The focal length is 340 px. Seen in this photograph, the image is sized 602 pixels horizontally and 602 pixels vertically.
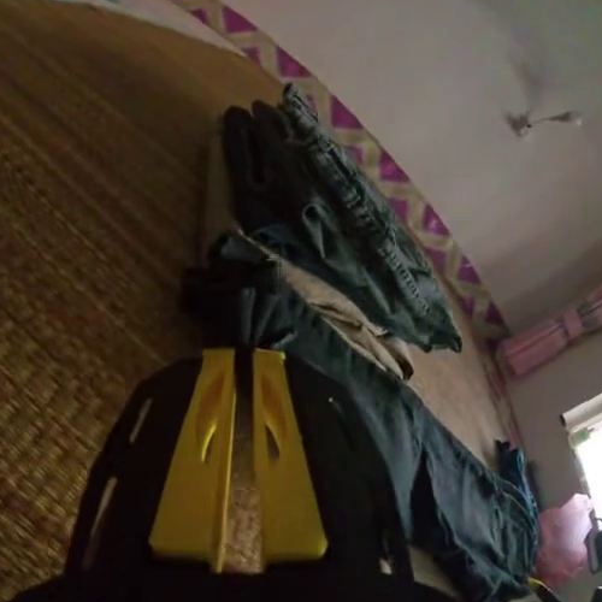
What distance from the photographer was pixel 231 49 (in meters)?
1.420

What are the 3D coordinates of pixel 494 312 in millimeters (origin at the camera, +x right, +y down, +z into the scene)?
(1323, 46, 2160)

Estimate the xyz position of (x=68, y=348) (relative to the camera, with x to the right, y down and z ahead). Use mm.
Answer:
(-131, 24, 162)

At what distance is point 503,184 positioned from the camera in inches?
69.45

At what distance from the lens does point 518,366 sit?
1.946 metres

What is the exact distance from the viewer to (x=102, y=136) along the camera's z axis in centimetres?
30.3

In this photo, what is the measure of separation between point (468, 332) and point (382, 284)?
1540mm

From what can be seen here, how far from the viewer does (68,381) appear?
152 millimetres

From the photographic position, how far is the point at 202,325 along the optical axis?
9.78 inches

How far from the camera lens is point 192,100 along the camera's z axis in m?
0.560

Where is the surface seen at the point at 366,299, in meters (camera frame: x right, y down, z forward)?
(0.078, -0.003, 0.404)

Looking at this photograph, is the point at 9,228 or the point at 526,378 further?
the point at 526,378

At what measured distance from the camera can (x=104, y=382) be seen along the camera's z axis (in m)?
0.169

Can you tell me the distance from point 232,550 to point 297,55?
2.059 metres

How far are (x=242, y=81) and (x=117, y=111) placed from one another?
2.811ft

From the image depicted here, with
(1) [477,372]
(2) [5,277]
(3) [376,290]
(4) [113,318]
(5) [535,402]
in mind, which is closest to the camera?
(2) [5,277]

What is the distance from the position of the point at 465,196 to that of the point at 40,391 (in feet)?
7.015

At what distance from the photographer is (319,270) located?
0.363 meters

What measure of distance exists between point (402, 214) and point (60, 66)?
1882mm

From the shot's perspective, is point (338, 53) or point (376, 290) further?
point (338, 53)

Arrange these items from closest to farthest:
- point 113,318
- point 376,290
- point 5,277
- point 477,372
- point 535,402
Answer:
point 5,277 → point 113,318 → point 376,290 → point 477,372 → point 535,402

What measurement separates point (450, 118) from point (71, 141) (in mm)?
1925

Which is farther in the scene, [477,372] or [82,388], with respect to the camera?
[477,372]
